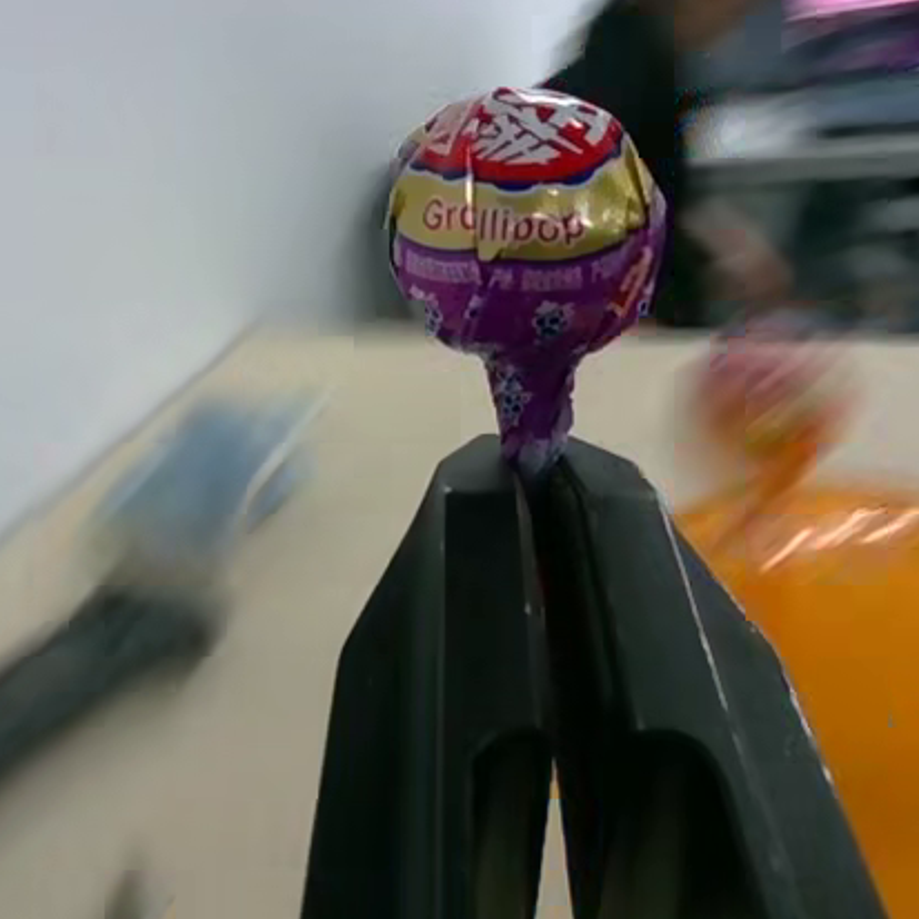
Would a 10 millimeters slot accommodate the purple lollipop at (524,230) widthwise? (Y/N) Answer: N
